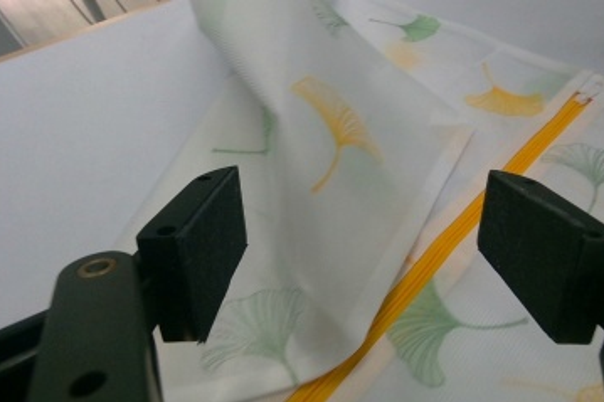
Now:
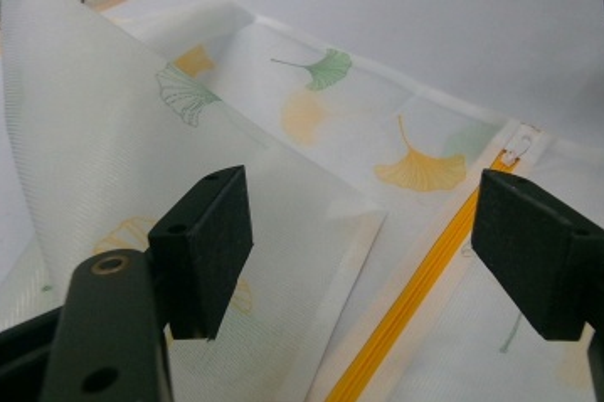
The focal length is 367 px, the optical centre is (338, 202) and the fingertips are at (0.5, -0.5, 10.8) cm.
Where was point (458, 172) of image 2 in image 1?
[536, 106]
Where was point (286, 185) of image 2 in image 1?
[394, 98]
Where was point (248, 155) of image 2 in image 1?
[369, 70]
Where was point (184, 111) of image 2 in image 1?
[329, 26]
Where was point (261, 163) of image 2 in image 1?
[375, 79]
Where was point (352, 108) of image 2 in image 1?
[442, 56]
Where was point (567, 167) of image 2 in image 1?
out of view
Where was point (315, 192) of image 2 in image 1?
[417, 107]
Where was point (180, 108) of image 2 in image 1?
[327, 23]
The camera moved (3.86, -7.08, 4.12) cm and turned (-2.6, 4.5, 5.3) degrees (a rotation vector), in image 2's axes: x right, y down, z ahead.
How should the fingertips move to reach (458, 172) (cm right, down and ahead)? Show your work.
Match in image 1: (536, 106)
Lens distortion: small
Without the rotation = (536, 106) rotated by (2.6, -4.5, -5.3) degrees = (493, 76)
Disparity in y = 76 − 172 = -96 px
Pixels from centre = 76 − 202 = -126 px
Depth = (focal length × move down − pixels from centre × move ahead) ÷ disparity = (367 × (-7.08) − (-126) × 4.12) ÷ (-96) = (-2598.36 − (-519.12)) ÷ (-96) = -2079.24 ÷ (-96) = 21.7 cm
Right of the camera = (x − centre x) × depth ÷ focal length = (458 − 338) × 21.7 ÷ 367 = 7.1 cm
Down from the camera = (y − centre y) × depth ÷ focal length = (172 − 202) × 21.7 ÷ 367 = -1.8 cm
Offset = (right, down, depth) − fingertips = (7.1, -1.8, 21.7) − (0.5, -0.5, 10.8) = (6.6, -1.3, 10.9) cm
Between the fingers? no
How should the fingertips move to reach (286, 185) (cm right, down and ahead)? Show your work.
Match in image 1: (394, 98)
Lens distortion: small
Without the rotation = (394, 98) rotated by (2.6, -4.5, -5.3) degrees = (355, 77)
Disparity in y = 77 − 185 = -108 px
Pixels from centre = 77 − 202 = -125 px
Depth = (focal length × move down − pixels from centre × move ahead) ÷ disparity = (367 × (-7.08) − (-125) × 4.12) ÷ (-108) = (-2598.36 − (-515)) ÷ (-108) = -2083.36 ÷ (-108) = 19.3 cm
Right of the camera = (x − centre x) × depth ÷ focal length = (286 − 338) × 19.3 ÷ 367 = -2.7 cm
Down from the camera = (y − centre y) × depth ÷ focal length = (185 − 202) × 19.3 ÷ 367 = -0.9 cm
Offset = (right, down, depth) − fingertips = (-2.7, -0.9, 19.3) − (0.5, -0.5, 10.8) = (-3.2, -0.4, 8.5) cm
Between the fingers? no
